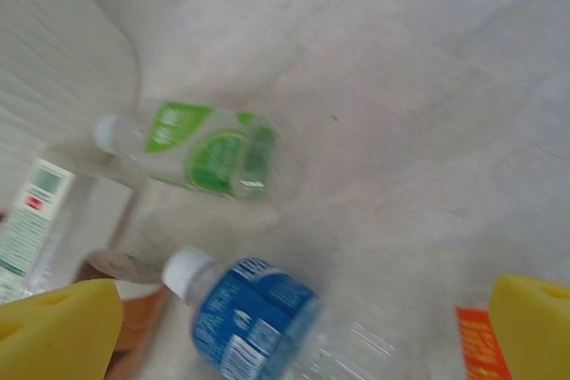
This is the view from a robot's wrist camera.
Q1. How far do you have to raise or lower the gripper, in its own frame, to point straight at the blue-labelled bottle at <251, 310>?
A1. Move the gripper 0.081 m down.

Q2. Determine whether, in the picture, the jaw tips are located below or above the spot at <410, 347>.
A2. The jaw tips appear above the spot at <410, 347> in the picture.

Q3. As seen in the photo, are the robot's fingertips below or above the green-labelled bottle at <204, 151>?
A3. In the photo, the robot's fingertips are below the green-labelled bottle at <204, 151>.

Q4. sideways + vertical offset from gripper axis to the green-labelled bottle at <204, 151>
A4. Go 0.062 m left and 0.029 m down.

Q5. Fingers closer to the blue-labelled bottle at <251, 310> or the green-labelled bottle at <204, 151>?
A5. That's the blue-labelled bottle.

